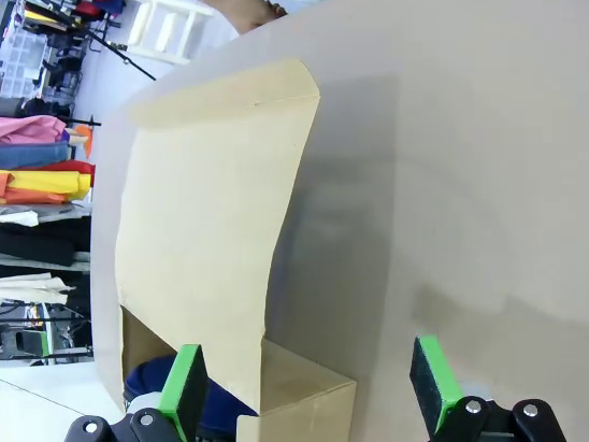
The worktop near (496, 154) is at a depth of 7.4 inches.
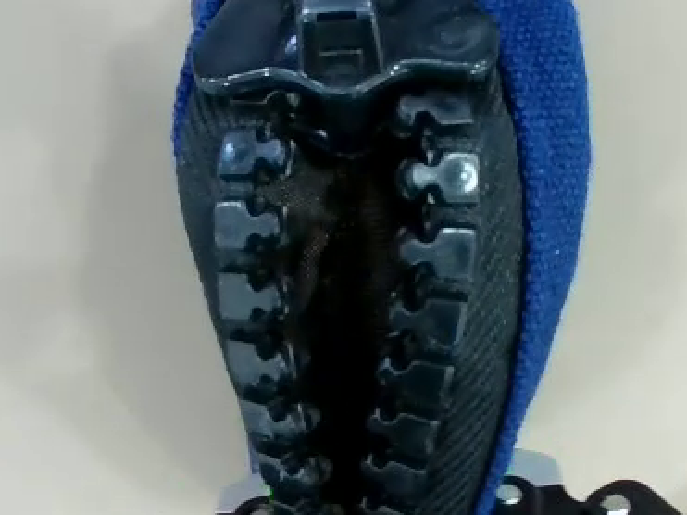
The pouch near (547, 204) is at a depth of 2.8 inches.
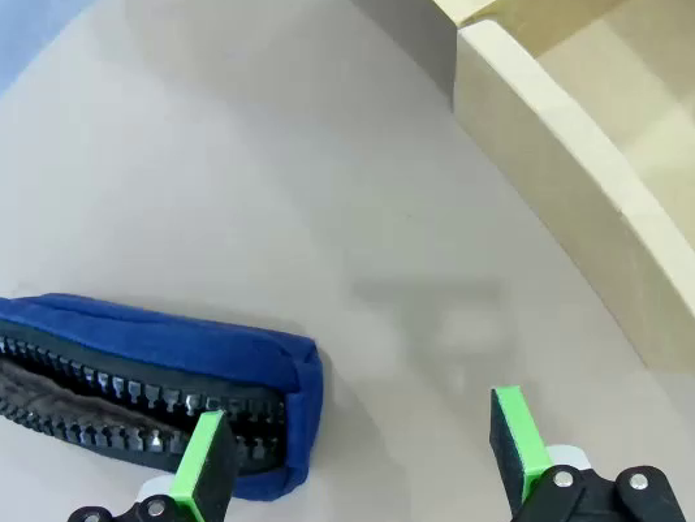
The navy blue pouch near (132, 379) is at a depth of 6.4 inches.
